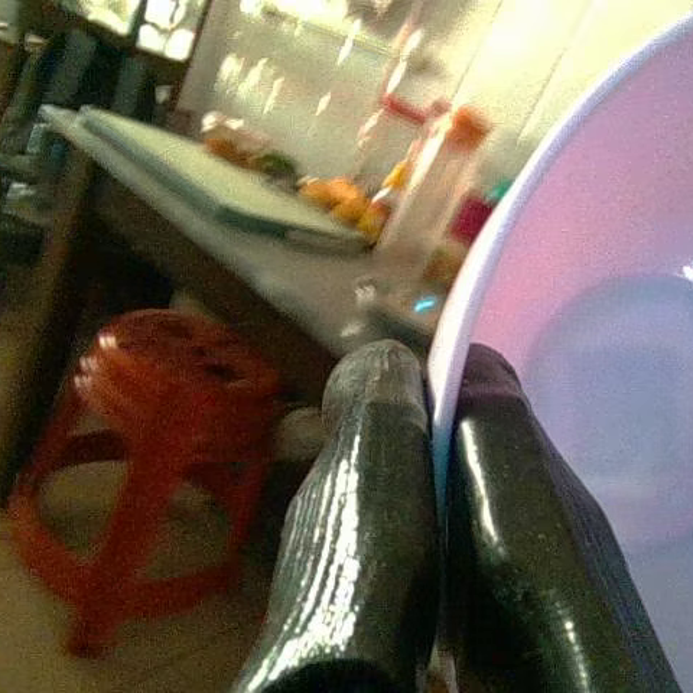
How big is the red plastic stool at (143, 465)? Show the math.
Real span ≈ 55.0 cm
Endpoints: (89, 654), (187, 317)
Span in the image = √((187 - 89)² + (654 - 317)²) = 351 px
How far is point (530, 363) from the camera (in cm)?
12.7
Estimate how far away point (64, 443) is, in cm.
101.4
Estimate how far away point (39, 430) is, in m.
1.014
